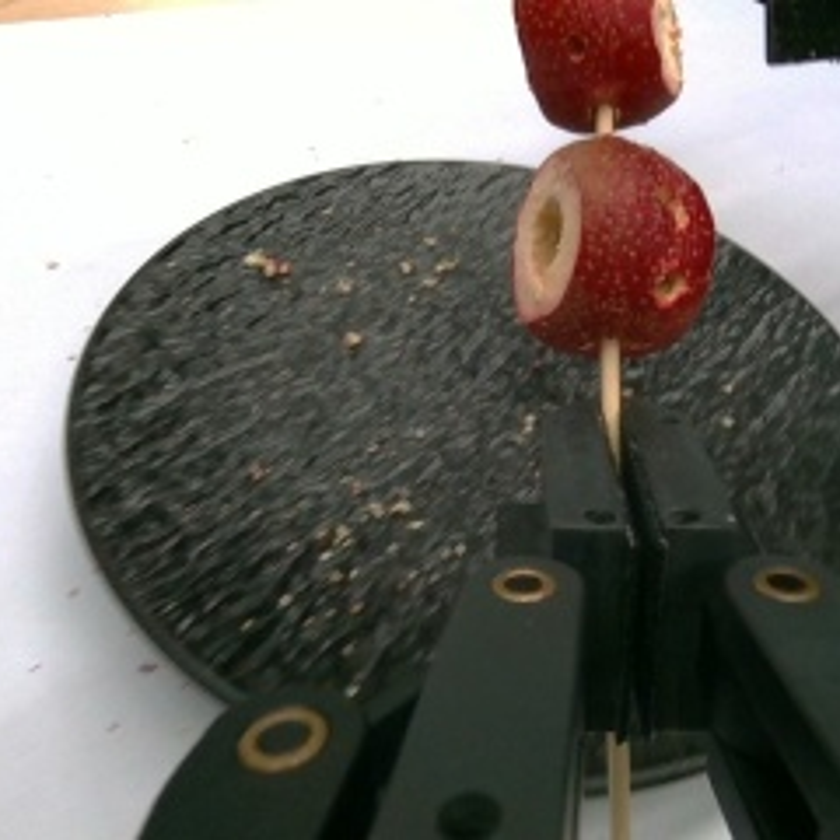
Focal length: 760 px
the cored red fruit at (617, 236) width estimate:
27mm
